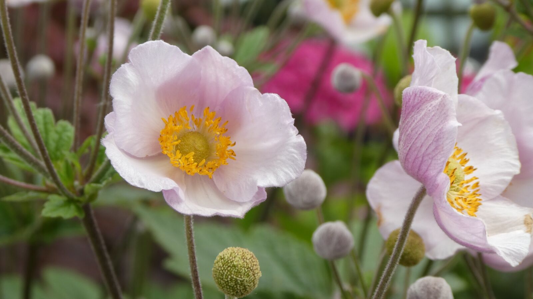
**Question:** How far does the camera sit from the hairy stem at 398,245, in metres? Digits only.
**Answer:** 0.236

**Question:** closer one? the out-of-focus pink blossom at 325,92 / the bumpy green seed pod at 237,272
**Answer:** bumpy green seed pod

**Question:** Before I do anything, I need to know how wide the hairy stem at 398,245 is. Report lengths in metres. Digits only.
**Answer:** 0.003

**Question:** Would a 0.014 meters slot accommodate the pale pink petal at 150,94 widthwise? (yes/no)
**Answer:** No.

**Question:** What's the minimum gripper opening that fits around the yellow stamen cluster at 196,142, in metres? Digits only.
**Answer:** 0.021

**Question:** Can I get the width of the out-of-focus pink blossom at 325,92, in metres? Digits only.
**Answer:** 0.069

**Question:** How far from the camera would you say the pale pink petal at 150,94 is, in metres? Digits only.
**Answer:** 0.258

